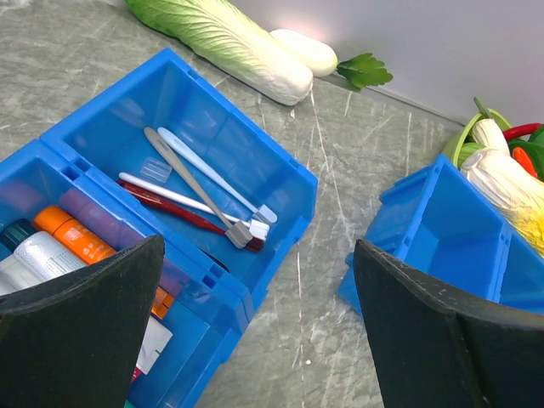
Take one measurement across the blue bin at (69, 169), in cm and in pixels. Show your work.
Actual span: about 24.1 cm
Edges: (85, 103), (247, 323)
Apparent span = sqrt((247 - 85)^2 + (323 - 103)^2) = 273 px
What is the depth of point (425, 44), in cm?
55.5
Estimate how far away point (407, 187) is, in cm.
48.9
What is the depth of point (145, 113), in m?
0.36
